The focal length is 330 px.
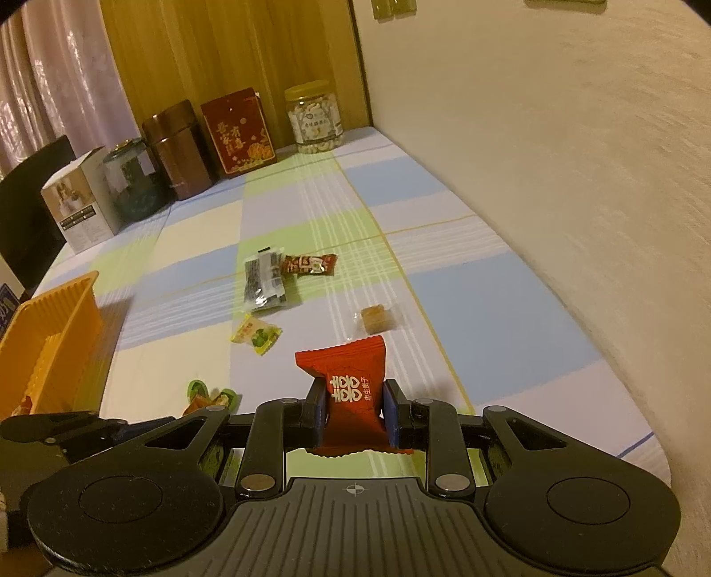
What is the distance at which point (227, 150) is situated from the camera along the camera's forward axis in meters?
0.562

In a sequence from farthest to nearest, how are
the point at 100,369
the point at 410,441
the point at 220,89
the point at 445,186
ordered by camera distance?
the point at 220,89 > the point at 445,186 > the point at 100,369 > the point at 410,441

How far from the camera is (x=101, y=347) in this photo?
1.087ft

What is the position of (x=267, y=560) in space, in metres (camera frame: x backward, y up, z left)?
(-0.038, -0.038, 0.013)

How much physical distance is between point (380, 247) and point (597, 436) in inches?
10.96

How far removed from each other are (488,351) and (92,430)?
0.293 metres

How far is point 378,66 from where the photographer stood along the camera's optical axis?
20.00 inches

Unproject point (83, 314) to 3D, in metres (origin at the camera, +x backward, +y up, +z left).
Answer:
(-0.310, -0.008, 0.333)

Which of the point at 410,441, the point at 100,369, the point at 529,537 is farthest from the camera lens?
the point at 100,369

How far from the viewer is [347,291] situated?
1.042ft

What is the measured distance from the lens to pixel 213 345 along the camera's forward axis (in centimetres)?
29.9

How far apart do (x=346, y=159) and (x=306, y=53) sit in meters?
0.276

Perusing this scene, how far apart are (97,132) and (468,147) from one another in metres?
1.677

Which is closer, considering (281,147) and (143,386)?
(143,386)

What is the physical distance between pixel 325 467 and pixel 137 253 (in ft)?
1.611

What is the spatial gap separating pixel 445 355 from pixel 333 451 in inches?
5.88

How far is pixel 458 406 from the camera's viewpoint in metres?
0.217

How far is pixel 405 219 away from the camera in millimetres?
388

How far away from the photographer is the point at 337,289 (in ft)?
1.059

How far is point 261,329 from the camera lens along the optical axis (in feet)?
0.979

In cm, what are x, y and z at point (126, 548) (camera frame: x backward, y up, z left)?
(-3.3, -3.8, 3.6)

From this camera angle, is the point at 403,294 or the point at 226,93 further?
the point at 226,93

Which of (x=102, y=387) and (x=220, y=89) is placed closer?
(x=102, y=387)
